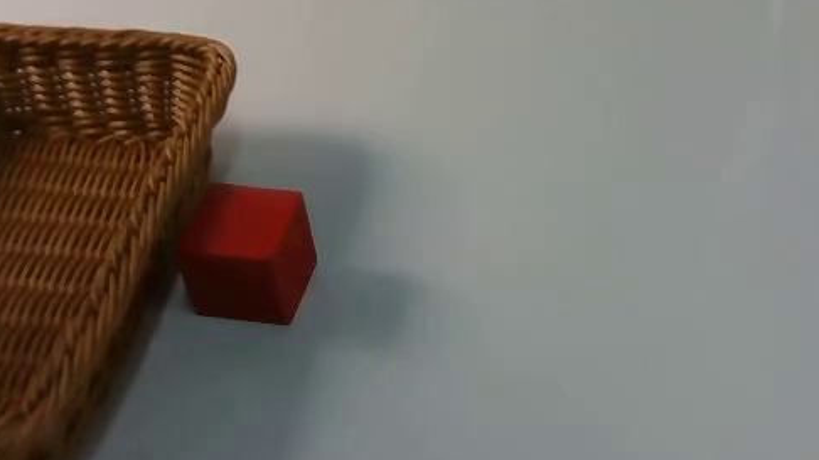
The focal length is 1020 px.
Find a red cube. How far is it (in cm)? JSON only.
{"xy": [246, 253], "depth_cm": 48.7}
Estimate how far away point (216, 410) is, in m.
0.489
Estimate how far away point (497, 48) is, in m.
0.685
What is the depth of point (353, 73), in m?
0.670
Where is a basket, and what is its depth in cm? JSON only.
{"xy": [90, 123], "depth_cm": 60.7}
